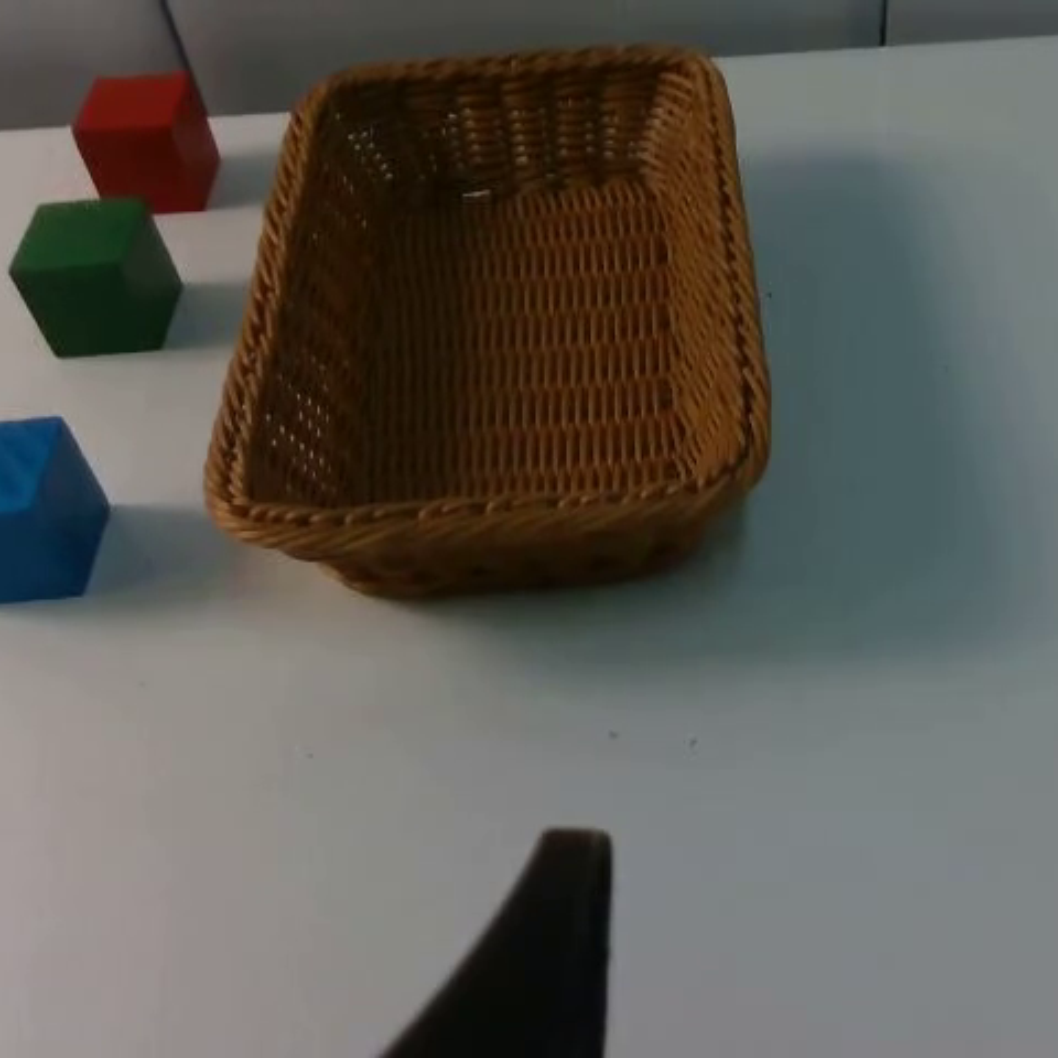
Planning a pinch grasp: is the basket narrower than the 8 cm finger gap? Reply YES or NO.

NO

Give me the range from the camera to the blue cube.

49 cm

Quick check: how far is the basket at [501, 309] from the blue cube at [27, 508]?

22 cm

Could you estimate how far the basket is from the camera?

61 cm

